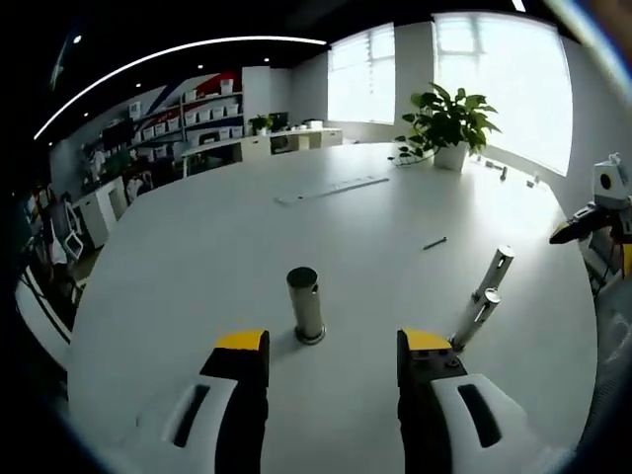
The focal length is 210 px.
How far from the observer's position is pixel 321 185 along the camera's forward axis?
48.3 centimetres

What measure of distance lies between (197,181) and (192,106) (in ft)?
15.880

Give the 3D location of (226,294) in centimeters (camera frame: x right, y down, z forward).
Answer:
(-10.8, 5.5, 19.7)

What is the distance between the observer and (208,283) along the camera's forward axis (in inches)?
8.21

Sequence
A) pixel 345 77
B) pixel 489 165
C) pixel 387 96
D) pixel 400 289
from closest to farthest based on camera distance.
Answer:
pixel 400 289, pixel 489 165, pixel 387 96, pixel 345 77

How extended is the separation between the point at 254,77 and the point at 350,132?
9.864ft

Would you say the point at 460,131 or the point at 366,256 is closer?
the point at 366,256

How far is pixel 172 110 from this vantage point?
3.140 meters

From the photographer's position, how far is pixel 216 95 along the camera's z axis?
11.239 feet

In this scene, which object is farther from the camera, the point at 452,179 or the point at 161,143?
the point at 161,143

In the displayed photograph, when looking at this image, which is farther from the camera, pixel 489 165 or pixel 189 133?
pixel 189 133

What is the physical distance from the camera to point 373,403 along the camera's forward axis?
0.110 meters

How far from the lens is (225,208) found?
384 mm

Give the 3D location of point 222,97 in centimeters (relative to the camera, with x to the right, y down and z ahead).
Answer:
(-248.9, -336.7, 354.2)

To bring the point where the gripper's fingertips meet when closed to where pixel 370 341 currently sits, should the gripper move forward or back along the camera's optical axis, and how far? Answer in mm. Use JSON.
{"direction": "forward", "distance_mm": 40}

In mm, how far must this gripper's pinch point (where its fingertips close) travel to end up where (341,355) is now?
42

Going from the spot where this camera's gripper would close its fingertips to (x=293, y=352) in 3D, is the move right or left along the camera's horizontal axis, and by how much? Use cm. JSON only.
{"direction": "left", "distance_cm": 3.2}

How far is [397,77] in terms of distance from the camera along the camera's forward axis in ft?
7.030

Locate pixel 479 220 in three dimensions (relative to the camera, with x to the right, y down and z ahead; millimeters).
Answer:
(296, -42, 337)

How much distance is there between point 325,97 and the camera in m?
3.594

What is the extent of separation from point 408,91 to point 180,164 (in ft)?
13.890

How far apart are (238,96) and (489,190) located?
5399mm

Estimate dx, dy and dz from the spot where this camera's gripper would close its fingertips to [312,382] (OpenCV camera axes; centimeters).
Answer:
(-1.6, 4.3, 1.0)

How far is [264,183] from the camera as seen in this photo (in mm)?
518

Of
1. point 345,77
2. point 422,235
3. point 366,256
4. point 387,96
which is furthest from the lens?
point 345,77

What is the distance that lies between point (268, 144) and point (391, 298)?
2.864 meters

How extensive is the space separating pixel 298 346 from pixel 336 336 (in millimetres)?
32
